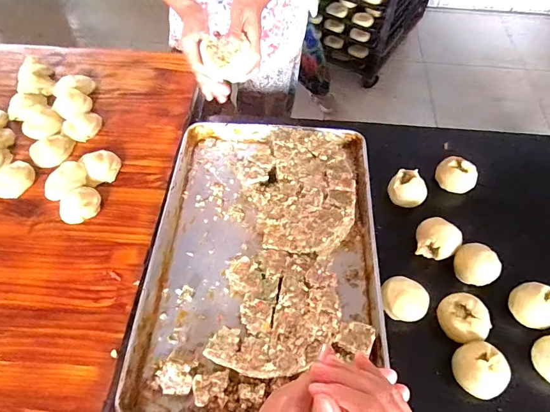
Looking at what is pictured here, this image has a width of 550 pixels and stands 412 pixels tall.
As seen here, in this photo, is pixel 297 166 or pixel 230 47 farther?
pixel 297 166

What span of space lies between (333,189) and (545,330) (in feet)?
1.409

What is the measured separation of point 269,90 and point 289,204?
1.763 feet

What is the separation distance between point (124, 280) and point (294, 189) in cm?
35.6

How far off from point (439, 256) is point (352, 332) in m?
0.239

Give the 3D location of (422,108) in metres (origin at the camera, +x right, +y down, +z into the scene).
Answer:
(0.800, -0.528, 1.997)

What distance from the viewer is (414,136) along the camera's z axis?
0.886 meters

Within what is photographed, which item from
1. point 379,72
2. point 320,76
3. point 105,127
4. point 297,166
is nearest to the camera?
point 297,166

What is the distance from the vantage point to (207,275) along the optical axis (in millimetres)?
690

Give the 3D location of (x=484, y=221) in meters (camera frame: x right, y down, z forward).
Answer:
(0.445, 0.033, 0.783)

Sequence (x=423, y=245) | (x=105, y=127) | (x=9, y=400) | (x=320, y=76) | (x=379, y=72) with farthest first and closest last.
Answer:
1. (x=379, y=72)
2. (x=320, y=76)
3. (x=105, y=127)
4. (x=423, y=245)
5. (x=9, y=400)

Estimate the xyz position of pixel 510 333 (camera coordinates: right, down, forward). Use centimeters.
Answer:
(40.6, 22.1, 63.5)

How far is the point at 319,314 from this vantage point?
594mm

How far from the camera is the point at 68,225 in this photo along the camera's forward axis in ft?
2.312

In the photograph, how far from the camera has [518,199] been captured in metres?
0.820

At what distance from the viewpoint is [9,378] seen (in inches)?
21.91

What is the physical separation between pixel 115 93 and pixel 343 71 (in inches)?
58.07

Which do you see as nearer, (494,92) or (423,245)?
(423,245)

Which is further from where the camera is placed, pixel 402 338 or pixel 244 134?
pixel 244 134

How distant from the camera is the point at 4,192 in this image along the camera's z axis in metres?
0.748

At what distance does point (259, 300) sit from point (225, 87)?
0.378 m

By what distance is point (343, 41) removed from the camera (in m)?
1.964

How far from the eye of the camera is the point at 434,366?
60.3cm
